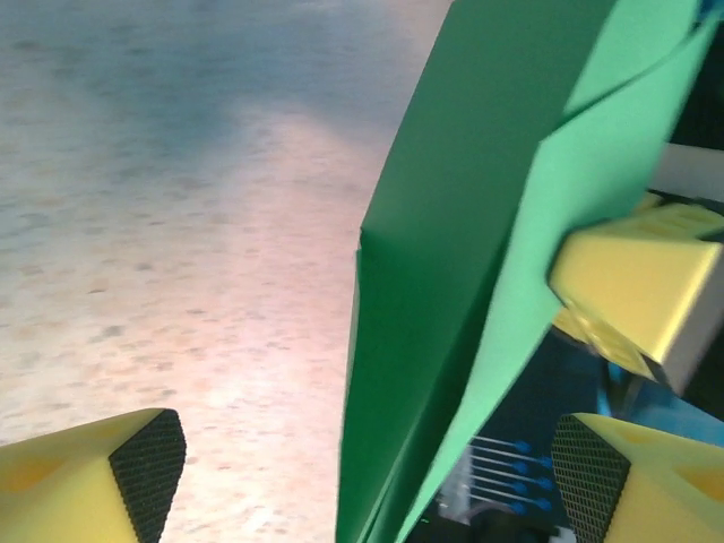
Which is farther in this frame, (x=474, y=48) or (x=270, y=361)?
(x=270, y=361)

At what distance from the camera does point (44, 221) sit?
135mm

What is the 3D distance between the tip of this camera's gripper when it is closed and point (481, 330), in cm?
3.5

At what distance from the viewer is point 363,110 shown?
0.329 m

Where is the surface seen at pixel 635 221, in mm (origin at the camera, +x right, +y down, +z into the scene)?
(78, -14, 125)

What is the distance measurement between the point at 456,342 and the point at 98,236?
0.126 m

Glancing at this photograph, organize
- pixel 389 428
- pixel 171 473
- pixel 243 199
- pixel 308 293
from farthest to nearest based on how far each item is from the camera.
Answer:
pixel 308 293
pixel 243 199
pixel 389 428
pixel 171 473

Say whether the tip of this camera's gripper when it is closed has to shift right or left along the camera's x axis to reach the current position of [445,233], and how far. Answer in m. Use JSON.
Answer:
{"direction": "right", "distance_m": 0.021}

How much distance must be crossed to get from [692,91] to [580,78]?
95 mm

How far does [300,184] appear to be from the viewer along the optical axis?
25.9cm

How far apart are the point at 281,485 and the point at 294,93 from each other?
228 millimetres

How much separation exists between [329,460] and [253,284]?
15.7 cm

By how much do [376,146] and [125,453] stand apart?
0.311 m

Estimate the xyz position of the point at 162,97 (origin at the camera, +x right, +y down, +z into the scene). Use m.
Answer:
(-0.078, -0.067, 0.170)

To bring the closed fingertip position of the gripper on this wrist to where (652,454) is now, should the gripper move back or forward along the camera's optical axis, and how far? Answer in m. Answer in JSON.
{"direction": "back", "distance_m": 0.023}

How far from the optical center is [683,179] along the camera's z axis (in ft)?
0.539

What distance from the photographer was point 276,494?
0.255 metres

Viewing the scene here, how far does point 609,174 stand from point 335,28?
22.9 centimetres

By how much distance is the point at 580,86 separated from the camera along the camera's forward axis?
0.323 ft

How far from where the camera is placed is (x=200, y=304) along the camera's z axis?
19.5cm

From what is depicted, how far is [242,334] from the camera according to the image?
22.1cm

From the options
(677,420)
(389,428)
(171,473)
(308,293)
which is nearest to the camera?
(171,473)

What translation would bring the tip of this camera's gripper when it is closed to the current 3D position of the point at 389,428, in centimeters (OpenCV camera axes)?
(0.6, 0.5, 1.6)

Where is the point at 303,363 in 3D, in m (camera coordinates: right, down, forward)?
(-0.036, 0.058, 0.274)

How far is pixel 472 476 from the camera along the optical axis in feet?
2.453

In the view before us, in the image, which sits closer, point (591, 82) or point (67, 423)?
point (591, 82)

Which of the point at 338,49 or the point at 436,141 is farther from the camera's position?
the point at 338,49
